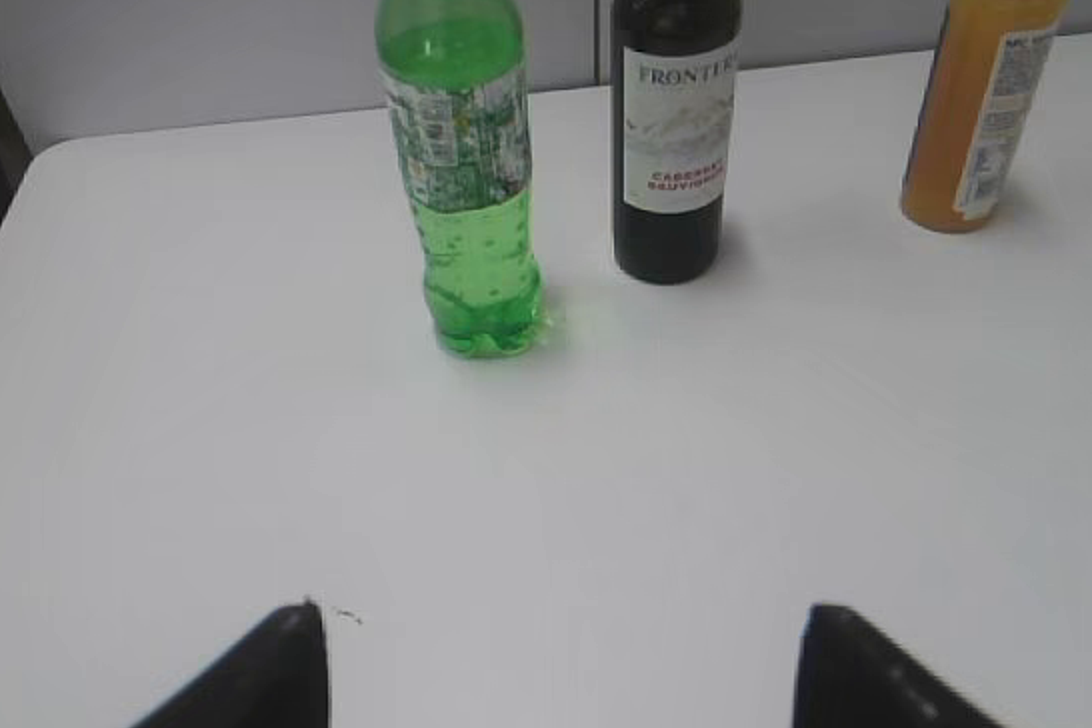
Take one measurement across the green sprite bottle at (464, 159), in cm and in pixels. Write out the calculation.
Physical span ≈ 5.9 cm
Opposite edges: (399, 165), (530, 155)
Span in the image = √((530 - 399)² + (165 - 155)²) = 131 px
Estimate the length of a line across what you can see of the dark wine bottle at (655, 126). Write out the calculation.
Physical span ≈ 5.8 cm
Opposite edges: (611, 126), (731, 126)
Span in the image = 731 - 611 = 120 px
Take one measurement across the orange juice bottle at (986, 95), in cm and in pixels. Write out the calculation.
Physical span ≈ 5.1 cm
Opposite edges: (929, 76), (1028, 109)
Span in the image = √((1028 - 929)² + (109 - 76)²) = 104 px
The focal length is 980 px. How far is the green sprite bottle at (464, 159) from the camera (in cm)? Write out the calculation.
Depth = focal length × physical span / span in the image = 980 × 5.9 / 131 = 44.1 cm
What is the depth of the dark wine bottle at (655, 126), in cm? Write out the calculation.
Depth = focal length × physical span / span in the image = 980 × 5.8 / 120 = 47.4 cm
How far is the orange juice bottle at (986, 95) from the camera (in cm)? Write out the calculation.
Depth = focal length × physical span / span in the image = 980 × 5.1 / 104 = 48.1 cm
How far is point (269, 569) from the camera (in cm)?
42.6
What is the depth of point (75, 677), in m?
0.394
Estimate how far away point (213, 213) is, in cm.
61.2
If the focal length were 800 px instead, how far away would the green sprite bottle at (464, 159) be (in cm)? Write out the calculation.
Depth = focal length × physical span / span in the image = 800 × 5.9 / 131 = 36.0 cm
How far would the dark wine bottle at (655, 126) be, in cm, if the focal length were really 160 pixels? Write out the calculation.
Depth = focal length × physical span / span in the image = 160 × 5.8 / 120 = 7.7 cm
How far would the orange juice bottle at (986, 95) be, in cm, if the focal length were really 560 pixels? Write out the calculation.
Depth = focal length × physical span / span in the image = 560 × 5.1 / 104 = 27.5 cm
